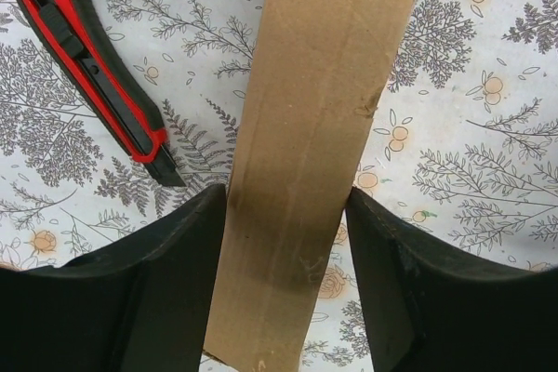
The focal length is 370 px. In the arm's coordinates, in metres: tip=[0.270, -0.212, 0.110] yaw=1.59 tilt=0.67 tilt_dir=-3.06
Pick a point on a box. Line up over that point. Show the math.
Box: at (310, 139)
Where the gripper would land: (285, 196)
Offset right in the picture ≈ 0.009 m
Offset up in the picture ≈ 0.025 m
Picture right, in the arm's axes = (cos(yaw), sin(yaw)) = (cos(1.59), sin(1.59)) = (-0.019, 1.000)
Picture up, in the arm's axes = (-sin(yaw), cos(yaw)) = (-1.000, -0.019)
Move = offset right · picture right + offset up · picture up = 0.009 · (-0.019, 1.000) + 0.025 · (-1.000, -0.019) = (-0.025, 0.009) m
New position = tip + move = (0.270, -0.212) + (-0.025, 0.009) = (0.245, -0.203) m
Distance to move = √((-0.025)² + 0.009²) = 0.027 m
Lined up before the move (within 0.02 m)? 0.027 ≥ 0.02, so no
